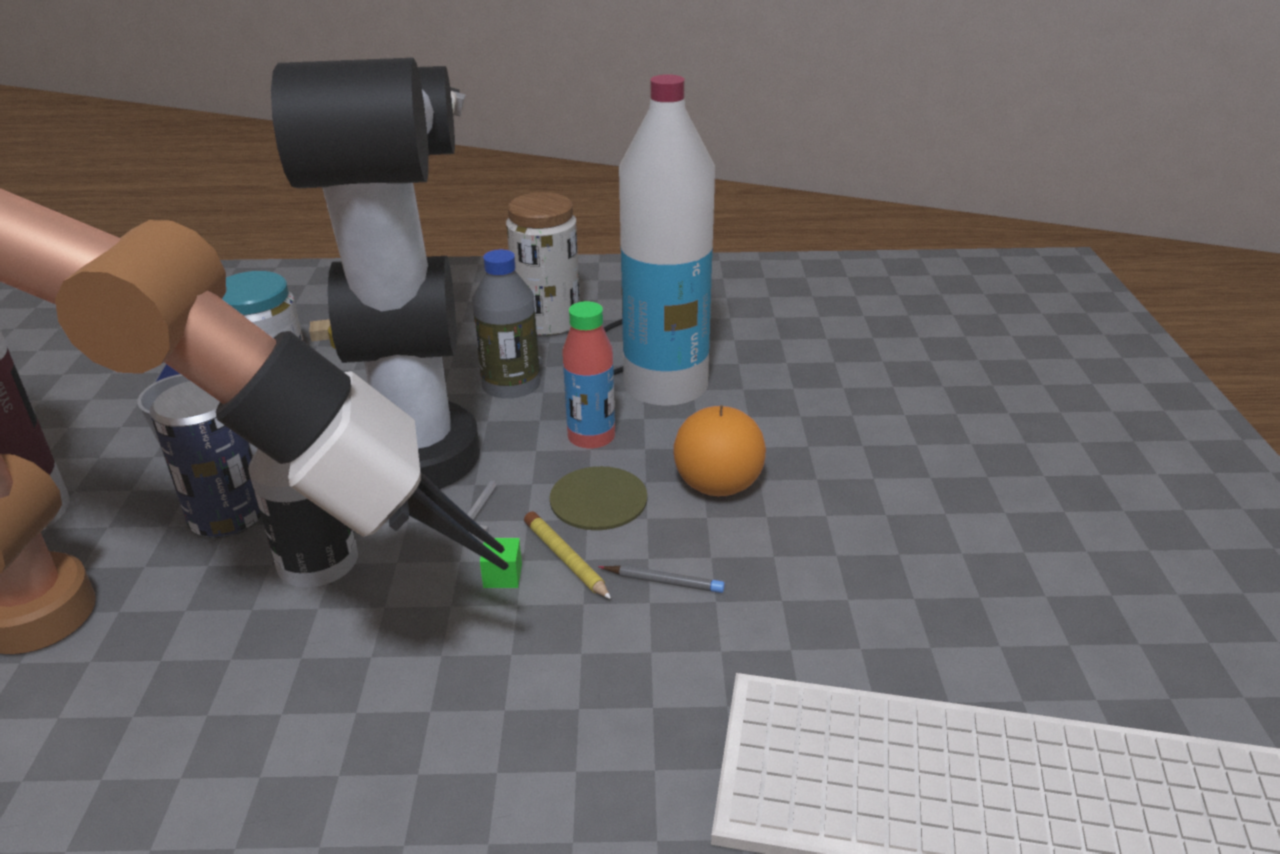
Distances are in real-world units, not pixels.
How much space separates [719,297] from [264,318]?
1.691ft

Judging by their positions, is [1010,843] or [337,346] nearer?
[1010,843]

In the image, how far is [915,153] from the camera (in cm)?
328.1

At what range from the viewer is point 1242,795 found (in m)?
0.630

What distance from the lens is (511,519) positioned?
2.891ft

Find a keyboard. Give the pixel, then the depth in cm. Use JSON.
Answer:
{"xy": [976, 780], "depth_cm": 64.2}

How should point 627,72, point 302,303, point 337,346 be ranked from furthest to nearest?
point 627,72 → point 302,303 → point 337,346

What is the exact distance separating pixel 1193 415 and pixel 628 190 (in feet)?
1.960

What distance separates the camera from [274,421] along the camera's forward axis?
588 mm

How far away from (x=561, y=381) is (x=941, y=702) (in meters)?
0.528

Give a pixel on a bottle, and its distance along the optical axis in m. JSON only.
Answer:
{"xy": [588, 378], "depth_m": 0.923}

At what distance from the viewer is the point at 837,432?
985mm

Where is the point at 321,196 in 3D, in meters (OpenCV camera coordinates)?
(-1.090, -0.789, 3.486)

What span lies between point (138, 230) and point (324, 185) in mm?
175

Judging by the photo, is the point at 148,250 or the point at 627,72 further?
the point at 627,72

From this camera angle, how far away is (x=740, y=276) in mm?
1269

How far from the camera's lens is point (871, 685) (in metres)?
0.724

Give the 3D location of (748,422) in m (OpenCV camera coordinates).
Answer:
(0.094, -0.004, 0.878)

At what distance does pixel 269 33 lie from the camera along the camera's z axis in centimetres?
396.2
